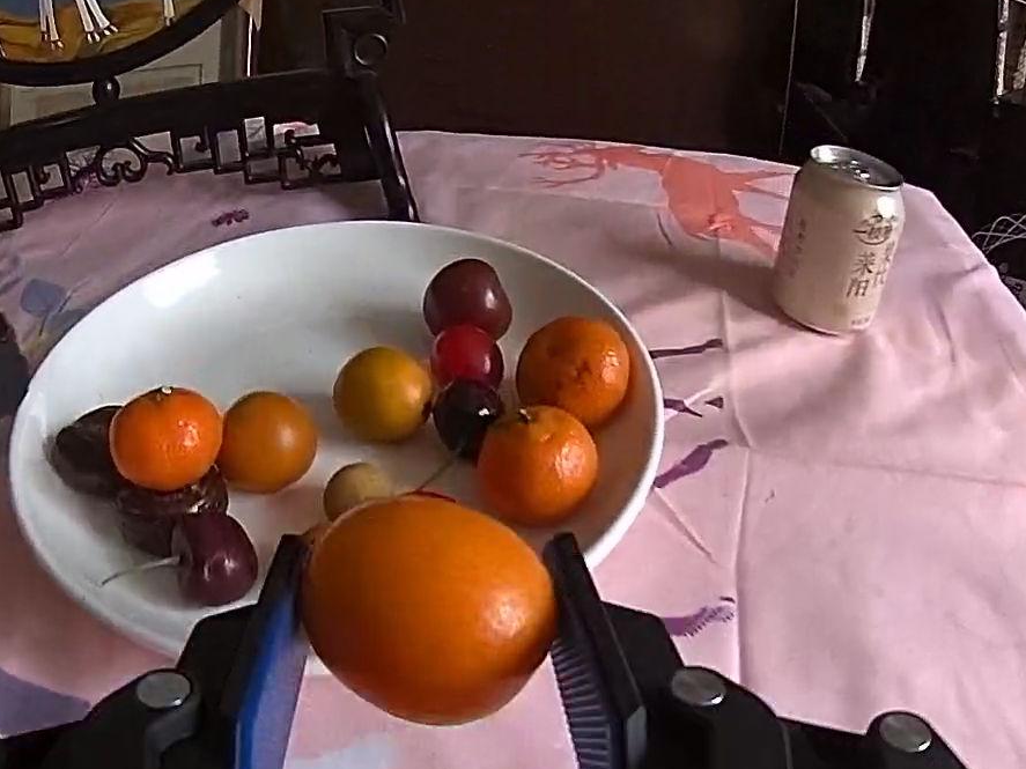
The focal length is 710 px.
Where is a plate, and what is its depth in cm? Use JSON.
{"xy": [272, 311], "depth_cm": 35.3}
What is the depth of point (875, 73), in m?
0.822
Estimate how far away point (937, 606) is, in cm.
20.4
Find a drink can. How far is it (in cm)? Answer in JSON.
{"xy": [844, 222], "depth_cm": 30.9}
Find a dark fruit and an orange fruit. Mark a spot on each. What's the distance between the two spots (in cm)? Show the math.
Dark fruit: pixel (465, 295), depth ~ 30.8 cm
Orange fruit: pixel (427, 603), depth ~ 9.7 cm
Gap in the image plane ~ 6.8 cm
Depth gap = 30.8 - 9.7 = 21.1 cm
Total distance = sqrt(gap in the image plane**2 + depth gap**2) = sqrt(6.8**2 + 21.1**2) = 22.2 cm
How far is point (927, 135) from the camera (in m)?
0.850
